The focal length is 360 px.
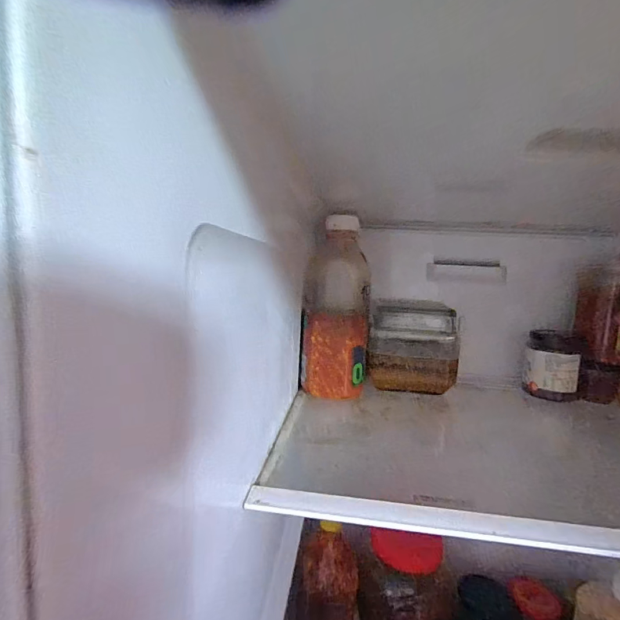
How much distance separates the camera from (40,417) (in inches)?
2.70

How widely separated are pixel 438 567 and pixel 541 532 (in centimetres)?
35.5

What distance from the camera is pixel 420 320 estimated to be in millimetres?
456

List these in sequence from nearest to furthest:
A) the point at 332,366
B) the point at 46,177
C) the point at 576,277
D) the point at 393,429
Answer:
1. the point at 46,177
2. the point at 393,429
3. the point at 332,366
4. the point at 576,277

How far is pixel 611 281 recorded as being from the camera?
44.5cm

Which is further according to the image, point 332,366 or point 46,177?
point 332,366

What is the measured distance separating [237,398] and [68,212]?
155 millimetres

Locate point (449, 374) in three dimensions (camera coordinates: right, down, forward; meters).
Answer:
(0.175, 0.080, 0.453)

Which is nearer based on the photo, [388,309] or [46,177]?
[46,177]

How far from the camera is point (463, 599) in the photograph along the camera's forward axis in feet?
1.662

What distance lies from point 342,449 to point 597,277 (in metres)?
0.398

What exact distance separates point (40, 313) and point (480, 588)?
26.05 inches

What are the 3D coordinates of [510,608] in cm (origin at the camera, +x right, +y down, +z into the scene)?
(27.8, 41.3, 50.1)

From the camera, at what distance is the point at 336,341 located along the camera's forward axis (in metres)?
0.423

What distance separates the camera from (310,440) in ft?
1.071

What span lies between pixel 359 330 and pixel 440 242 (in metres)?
0.221

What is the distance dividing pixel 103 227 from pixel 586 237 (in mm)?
543

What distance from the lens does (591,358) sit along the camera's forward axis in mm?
472

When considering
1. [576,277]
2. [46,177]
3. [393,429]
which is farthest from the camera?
[576,277]

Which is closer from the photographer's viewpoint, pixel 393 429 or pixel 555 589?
pixel 393 429

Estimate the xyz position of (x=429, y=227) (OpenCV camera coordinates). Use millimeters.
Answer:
(178, -123, 541)

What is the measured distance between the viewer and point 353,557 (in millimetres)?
498

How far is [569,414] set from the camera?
0.443m
